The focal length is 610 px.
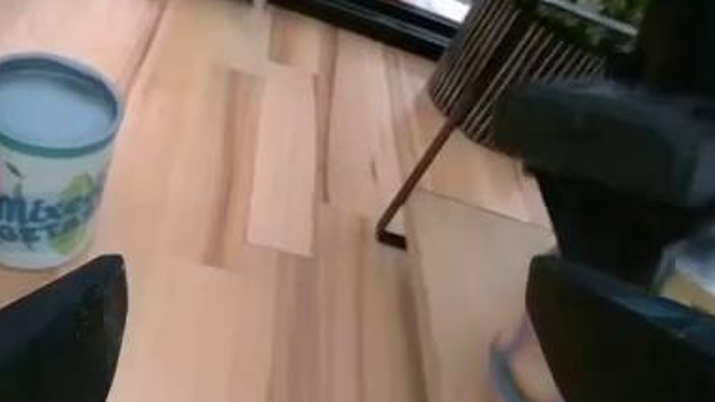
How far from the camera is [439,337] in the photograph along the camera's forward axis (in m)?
0.311

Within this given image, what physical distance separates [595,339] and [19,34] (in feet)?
1.401

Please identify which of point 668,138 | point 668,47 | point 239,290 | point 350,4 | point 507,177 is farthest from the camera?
point 350,4

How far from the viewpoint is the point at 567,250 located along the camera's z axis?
225mm

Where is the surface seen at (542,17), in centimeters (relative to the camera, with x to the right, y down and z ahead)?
(13.8, -13.9, 47.3)

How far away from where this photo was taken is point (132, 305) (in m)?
0.297

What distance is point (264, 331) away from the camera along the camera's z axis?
322mm

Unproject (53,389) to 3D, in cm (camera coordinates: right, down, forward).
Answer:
(-3.8, 2.4, 7.4)

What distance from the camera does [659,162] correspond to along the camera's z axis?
0.508 feet

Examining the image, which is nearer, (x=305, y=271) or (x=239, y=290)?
(x=239, y=290)

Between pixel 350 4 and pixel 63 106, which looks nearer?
pixel 63 106

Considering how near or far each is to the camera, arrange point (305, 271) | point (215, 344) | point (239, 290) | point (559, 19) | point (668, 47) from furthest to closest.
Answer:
point (559, 19) → point (305, 271) → point (239, 290) → point (215, 344) → point (668, 47)

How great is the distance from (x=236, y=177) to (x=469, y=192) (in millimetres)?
194

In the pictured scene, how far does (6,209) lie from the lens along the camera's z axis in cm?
25.3

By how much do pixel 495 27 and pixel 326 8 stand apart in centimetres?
17.2

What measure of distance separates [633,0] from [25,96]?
41.0cm

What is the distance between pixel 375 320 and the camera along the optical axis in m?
0.362

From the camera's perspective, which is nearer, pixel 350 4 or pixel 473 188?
pixel 473 188

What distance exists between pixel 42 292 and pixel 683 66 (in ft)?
0.656

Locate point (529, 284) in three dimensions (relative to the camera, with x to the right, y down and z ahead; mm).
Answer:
(30, 15, 115)

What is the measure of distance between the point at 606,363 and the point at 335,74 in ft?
1.531

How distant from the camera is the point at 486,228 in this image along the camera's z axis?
390mm

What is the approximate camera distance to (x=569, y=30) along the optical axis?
1.547 ft
